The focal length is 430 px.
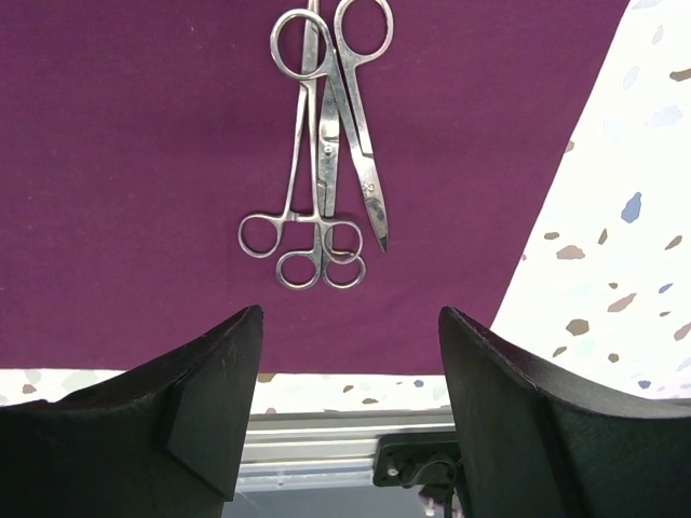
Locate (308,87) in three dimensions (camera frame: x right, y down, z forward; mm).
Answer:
(-22, -83, 198)

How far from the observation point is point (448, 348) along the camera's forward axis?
13.6 cm

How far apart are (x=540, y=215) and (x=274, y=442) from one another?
276 mm

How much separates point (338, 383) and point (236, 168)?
18.3 cm

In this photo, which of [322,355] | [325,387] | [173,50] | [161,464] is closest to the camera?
[161,464]

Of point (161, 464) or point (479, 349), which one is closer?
point (161, 464)

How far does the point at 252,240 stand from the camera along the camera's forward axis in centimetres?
24.3

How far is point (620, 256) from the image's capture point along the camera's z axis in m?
0.283

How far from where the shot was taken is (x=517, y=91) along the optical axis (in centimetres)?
21.1

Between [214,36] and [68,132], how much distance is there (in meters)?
0.085

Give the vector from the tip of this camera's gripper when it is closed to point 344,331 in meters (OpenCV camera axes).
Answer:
(-0.005, 0.027, 0.143)

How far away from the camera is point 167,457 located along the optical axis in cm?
7.4

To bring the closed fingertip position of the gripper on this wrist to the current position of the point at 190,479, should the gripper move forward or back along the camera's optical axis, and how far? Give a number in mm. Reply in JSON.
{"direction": "back", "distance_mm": 65}

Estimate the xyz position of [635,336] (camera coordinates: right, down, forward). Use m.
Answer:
(0.222, 0.055, 0.331)

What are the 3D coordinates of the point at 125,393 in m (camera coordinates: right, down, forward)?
(-0.040, 0.023, 0.074)

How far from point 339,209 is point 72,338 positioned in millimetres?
192

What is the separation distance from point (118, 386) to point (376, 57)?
0.570 feet

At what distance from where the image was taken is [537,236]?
266 millimetres

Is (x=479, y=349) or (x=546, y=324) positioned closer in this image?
(x=479, y=349)

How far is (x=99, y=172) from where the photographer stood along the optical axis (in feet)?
0.692

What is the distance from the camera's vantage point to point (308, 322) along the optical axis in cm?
28.3

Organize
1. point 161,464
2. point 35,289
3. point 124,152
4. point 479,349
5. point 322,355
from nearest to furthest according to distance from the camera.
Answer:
point 161,464 < point 479,349 < point 124,152 < point 35,289 < point 322,355

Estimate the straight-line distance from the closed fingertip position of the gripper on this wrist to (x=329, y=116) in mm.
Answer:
108

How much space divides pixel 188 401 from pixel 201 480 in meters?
0.021

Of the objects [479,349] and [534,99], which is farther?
[534,99]

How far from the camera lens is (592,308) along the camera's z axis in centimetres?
30.8

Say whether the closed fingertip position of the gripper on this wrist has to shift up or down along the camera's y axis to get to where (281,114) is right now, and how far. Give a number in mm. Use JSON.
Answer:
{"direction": "up", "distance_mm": 91}
